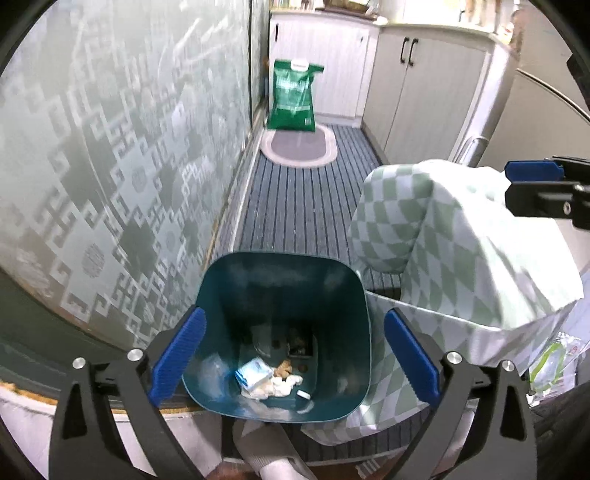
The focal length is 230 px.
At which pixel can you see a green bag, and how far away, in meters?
(292,96), 1.023 meters

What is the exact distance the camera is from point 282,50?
0.88 meters

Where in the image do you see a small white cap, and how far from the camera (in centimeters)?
(304, 395), 41.4 centimeters

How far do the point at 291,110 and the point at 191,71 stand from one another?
36.42 inches

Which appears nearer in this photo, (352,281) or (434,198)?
(434,198)

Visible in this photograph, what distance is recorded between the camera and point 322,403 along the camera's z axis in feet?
1.15

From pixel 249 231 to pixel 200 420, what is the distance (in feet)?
1.82

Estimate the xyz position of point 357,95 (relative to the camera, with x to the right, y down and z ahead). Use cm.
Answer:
(38.2, -88.6, 109.2)

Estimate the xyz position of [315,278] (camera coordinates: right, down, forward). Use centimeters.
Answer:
(3.5, 5.2, 35.1)

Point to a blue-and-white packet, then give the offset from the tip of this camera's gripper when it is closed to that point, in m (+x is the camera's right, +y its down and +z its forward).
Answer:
[254, 373], offset (-0.082, 0.242, 0.298)

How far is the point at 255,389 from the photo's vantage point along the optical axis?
0.41m

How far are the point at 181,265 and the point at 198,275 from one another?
7.7 cm

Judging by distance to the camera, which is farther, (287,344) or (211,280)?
(287,344)

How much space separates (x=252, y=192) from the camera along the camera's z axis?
817 millimetres

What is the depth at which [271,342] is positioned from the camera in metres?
0.49

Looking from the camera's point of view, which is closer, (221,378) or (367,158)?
(221,378)

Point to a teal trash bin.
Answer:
(225, 295)

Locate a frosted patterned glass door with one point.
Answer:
(110, 166)

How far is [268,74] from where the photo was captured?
106.2cm

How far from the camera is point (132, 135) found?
0.18m

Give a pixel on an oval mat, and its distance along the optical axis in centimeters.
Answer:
[298,147], 103.7 centimeters

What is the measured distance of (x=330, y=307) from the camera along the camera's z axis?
39.9 cm

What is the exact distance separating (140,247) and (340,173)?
86.2cm
